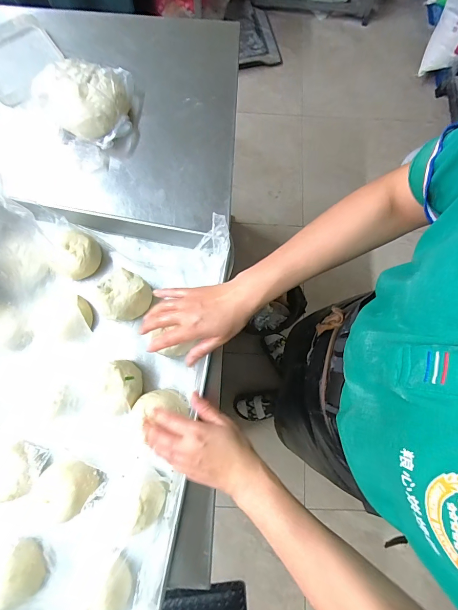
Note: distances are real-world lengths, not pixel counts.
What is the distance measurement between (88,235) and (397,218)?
0.45 metres

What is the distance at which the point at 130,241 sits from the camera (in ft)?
1.79

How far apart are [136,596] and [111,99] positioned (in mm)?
784

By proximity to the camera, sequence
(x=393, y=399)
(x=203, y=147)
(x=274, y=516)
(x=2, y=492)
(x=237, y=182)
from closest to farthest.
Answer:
(x=393, y=399) < (x=274, y=516) < (x=2, y=492) < (x=203, y=147) < (x=237, y=182)

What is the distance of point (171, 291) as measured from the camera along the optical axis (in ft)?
1.48

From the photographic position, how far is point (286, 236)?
58.23 inches

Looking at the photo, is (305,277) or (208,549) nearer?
(305,277)

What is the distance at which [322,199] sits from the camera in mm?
1513

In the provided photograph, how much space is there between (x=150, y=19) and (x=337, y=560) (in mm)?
962

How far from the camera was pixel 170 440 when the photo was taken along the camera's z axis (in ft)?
1.24

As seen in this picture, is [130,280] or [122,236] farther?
[122,236]

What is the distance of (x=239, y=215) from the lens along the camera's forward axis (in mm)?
1516

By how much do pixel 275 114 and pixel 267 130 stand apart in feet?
0.35

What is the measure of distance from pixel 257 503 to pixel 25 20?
3.144 feet

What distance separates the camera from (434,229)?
0.28 meters

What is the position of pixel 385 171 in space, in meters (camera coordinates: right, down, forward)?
(0.793, -0.679, 1.588)

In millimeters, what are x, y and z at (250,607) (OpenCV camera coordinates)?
(81, 1149, 1190)

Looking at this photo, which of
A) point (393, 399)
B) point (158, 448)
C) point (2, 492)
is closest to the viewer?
point (393, 399)

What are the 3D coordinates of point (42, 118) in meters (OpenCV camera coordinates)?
(-0.324, -0.325, 0.545)

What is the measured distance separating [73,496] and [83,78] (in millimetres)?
665

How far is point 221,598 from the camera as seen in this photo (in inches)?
46.26

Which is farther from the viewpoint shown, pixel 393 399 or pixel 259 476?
pixel 259 476

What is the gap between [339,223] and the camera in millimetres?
367
